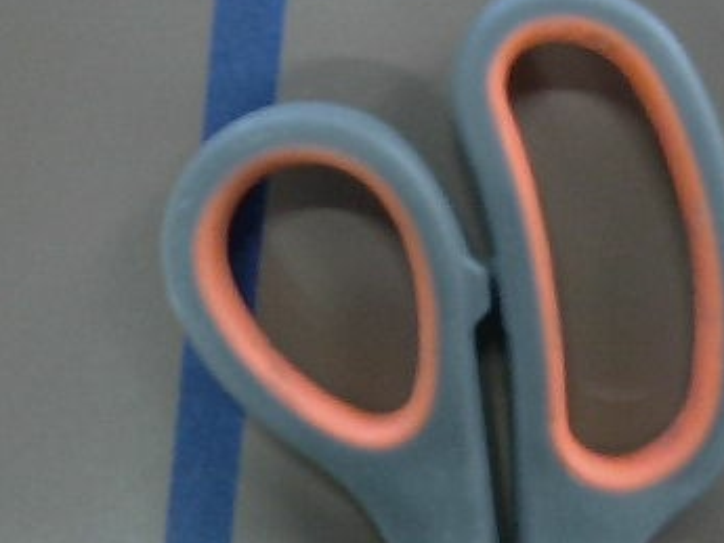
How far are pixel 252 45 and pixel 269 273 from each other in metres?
0.033

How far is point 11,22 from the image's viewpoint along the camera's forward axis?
0.474 ft

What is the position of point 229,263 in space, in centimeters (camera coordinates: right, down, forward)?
(-1.9, -0.1, 14.4)

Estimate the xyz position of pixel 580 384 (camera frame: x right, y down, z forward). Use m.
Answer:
(0.032, 0.017, 0.140)

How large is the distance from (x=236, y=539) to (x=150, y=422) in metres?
0.022

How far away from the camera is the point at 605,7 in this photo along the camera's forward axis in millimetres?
131

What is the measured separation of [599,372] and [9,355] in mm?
88

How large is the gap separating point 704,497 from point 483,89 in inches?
2.69

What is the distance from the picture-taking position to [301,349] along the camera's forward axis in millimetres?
145

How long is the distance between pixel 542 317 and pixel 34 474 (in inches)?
3.18

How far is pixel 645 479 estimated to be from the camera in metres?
0.133

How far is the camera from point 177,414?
14.9cm

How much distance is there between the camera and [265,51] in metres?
0.141

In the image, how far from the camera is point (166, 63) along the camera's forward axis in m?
0.143

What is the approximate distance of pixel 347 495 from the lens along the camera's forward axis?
0.482 feet

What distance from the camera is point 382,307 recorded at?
0.142 metres

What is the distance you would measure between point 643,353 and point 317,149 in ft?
0.180

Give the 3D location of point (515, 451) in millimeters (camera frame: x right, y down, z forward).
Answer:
(21, 25, 135)
